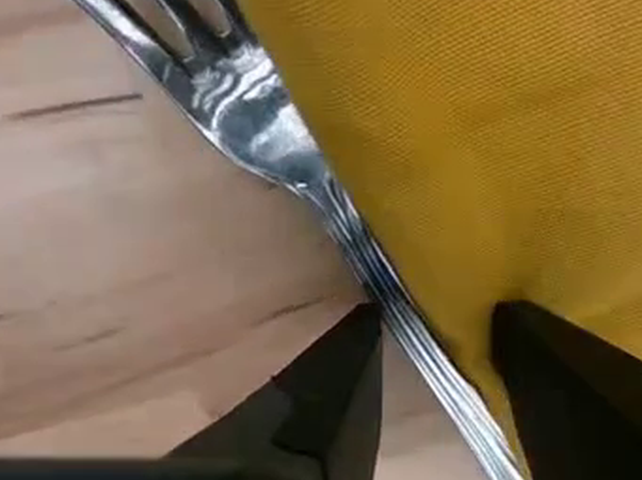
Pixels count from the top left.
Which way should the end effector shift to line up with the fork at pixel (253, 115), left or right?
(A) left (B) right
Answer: (A)
